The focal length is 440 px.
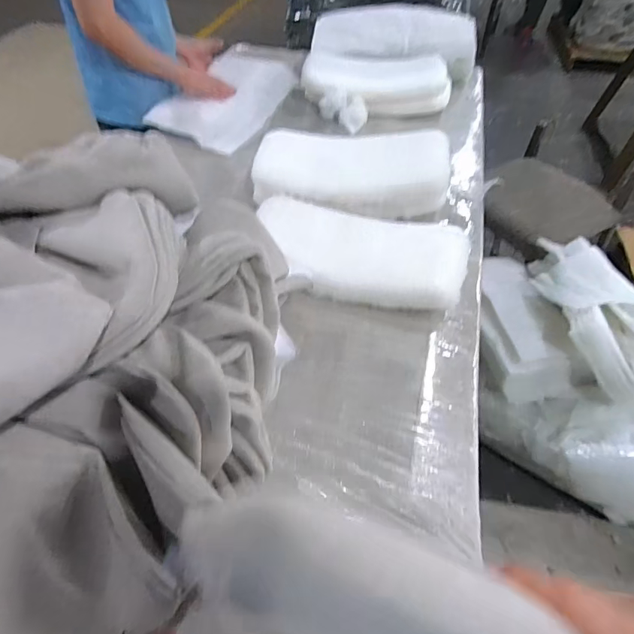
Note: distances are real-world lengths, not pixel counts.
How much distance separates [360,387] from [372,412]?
0.05 m

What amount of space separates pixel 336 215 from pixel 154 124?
0.71m

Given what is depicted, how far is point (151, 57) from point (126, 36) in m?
0.10

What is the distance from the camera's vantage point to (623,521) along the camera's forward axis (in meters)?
1.27

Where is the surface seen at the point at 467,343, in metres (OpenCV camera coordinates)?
(0.292, 0.052, 0.855)

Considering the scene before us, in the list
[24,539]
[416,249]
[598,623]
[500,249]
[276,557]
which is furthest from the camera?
[500,249]

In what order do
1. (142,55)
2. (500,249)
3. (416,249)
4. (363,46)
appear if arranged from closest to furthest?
(416,249), (142,55), (363,46), (500,249)

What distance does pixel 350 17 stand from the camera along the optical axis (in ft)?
5.11

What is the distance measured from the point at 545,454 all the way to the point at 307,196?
3.216ft

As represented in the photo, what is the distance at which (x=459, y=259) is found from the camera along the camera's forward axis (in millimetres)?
881

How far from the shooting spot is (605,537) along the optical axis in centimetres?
129.7

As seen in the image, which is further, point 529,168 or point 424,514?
point 529,168

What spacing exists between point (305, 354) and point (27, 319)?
0.49 m

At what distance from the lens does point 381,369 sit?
0.79 m

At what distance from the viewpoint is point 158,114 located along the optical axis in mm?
1319

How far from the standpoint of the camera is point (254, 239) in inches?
25.43

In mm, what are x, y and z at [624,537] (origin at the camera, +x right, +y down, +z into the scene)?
(887, 636, 1272)

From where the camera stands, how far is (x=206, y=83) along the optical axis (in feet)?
4.57

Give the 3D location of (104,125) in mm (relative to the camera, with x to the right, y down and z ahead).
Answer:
(-670, -604, 1387)

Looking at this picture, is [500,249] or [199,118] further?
[500,249]

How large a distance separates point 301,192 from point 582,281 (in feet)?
2.78

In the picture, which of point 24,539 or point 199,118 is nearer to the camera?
point 24,539

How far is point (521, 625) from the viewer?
282 mm
